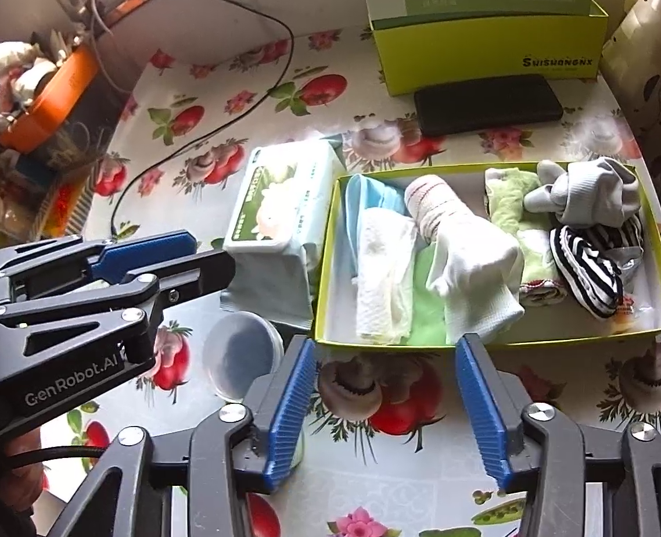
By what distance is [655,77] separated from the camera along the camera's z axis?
0.788ft

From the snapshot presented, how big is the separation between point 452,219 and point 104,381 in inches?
8.85

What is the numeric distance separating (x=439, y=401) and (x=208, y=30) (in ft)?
2.129

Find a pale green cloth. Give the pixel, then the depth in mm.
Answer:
(506, 199), 247 mm

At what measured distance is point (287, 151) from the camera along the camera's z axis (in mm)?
321

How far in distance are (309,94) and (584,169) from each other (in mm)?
361

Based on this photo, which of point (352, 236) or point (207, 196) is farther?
point (207, 196)

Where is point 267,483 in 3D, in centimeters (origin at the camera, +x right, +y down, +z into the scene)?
(-1.6, 4.8, 6.9)

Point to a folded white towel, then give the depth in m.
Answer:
[384, 275], 0.261 m

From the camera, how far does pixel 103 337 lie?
86 millimetres

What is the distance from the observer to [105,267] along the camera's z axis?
147 mm

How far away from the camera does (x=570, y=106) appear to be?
0.306 metres

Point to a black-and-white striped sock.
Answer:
[588,269]

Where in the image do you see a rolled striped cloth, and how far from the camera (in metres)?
(431, 199), 0.267 metres

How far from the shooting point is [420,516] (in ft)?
0.719

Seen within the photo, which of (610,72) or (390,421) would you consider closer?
(390,421)

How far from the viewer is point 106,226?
1.615 ft

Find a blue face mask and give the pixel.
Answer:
[367,199]

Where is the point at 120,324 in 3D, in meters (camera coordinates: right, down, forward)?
(-0.063, 0.017, 0.093)

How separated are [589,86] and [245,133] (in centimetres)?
45.3

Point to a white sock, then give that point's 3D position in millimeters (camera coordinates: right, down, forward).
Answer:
(477, 275), at (90, 5, 206)

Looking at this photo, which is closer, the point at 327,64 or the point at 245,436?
the point at 245,436

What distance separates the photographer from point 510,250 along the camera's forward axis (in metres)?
0.201
